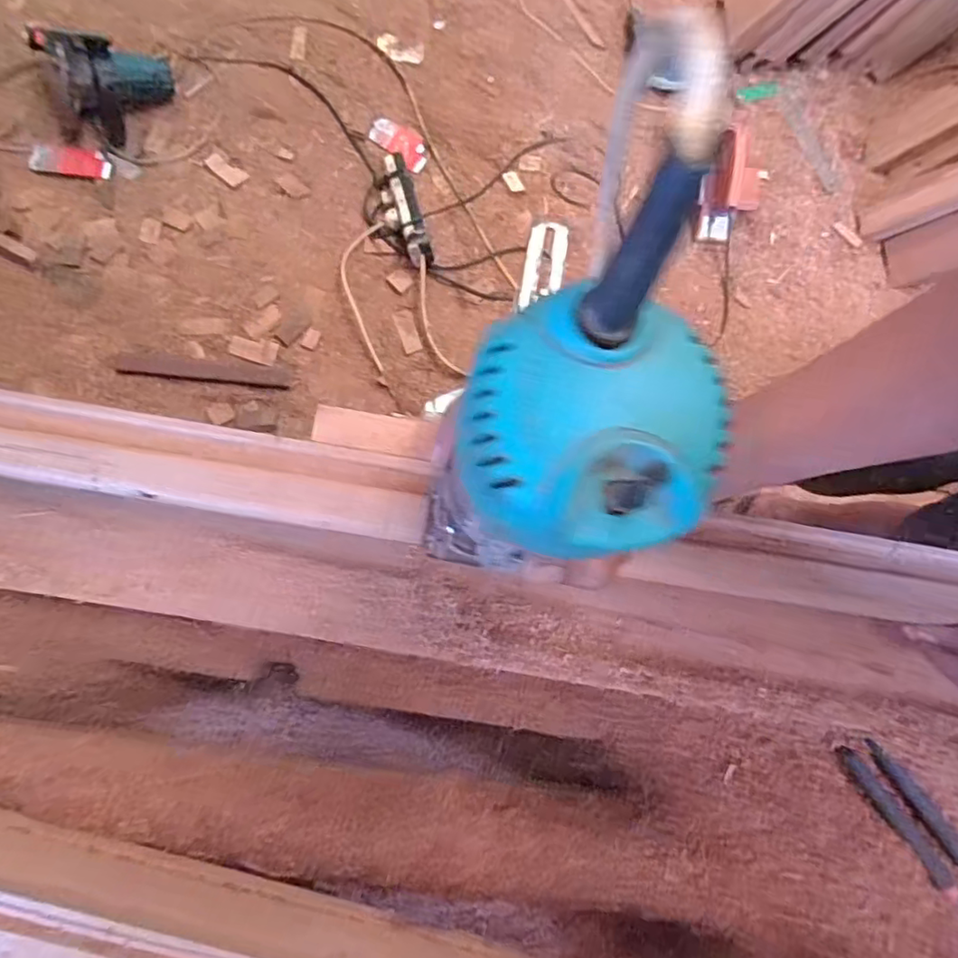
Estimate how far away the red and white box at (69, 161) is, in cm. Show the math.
Opposite edges: (28, 157), (112, 167)
Real size ≈ 18.4 cm
Size in the image = sqrt((112 - 28)^2 + (167 - 157)^2) = 85 px
Focal length ≈ 600 px
Depth = focal length * real size / size in the image = 600 * 18.4 / 85 = 129.9 cm
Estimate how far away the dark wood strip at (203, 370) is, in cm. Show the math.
Opposite edges: (113, 361), (291, 378)
Real size ≈ 33.5 cm
Size in the image = sqrt((291 - 113)^2 + (378 - 361)^2) = 179 px
Depth = focal length * real size / size in the image = 600 * 33.5 / 179 = 112.3 cm
